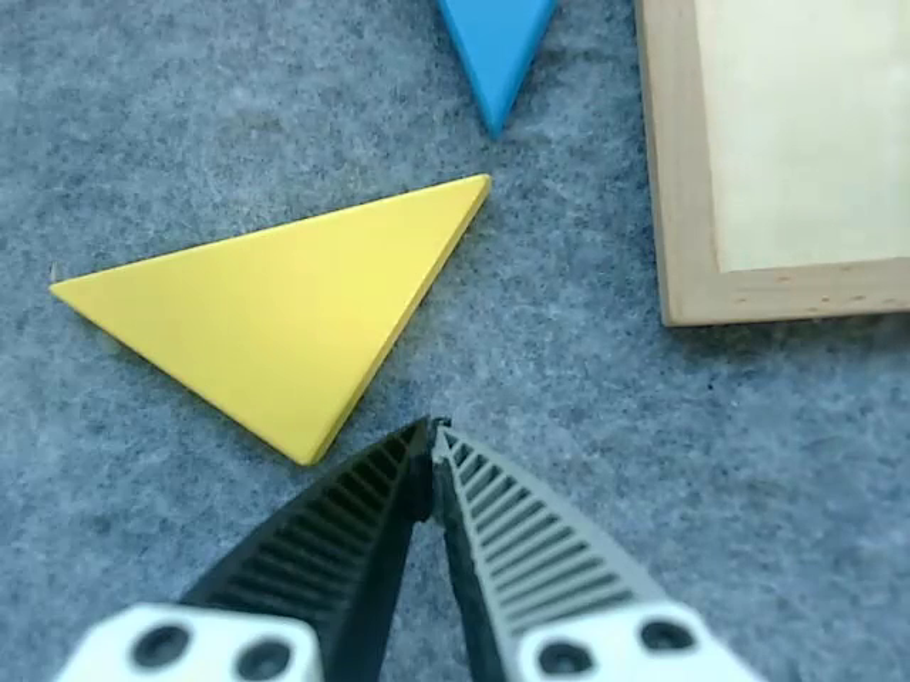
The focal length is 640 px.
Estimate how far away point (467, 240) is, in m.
0.130
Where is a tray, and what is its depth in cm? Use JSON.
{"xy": [676, 172], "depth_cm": 11.9}
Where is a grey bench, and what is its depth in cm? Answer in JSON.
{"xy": [142, 87], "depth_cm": 14.0}
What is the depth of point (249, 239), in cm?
12.7
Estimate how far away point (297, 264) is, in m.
0.125
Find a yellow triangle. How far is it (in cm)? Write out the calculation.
Pixel: (283, 313)
Edges: (269, 229), (325, 449)
Apparent size = √((325 - 269)² + (449 - 229)²) = 227 px
Physical size ≈ 4.4 cm
Depth = focal length · physical size / apparent size = 640 · 4.4 / 227 = 12.4 cm
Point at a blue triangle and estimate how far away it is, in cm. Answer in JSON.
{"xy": [492, 36], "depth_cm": 12.4}
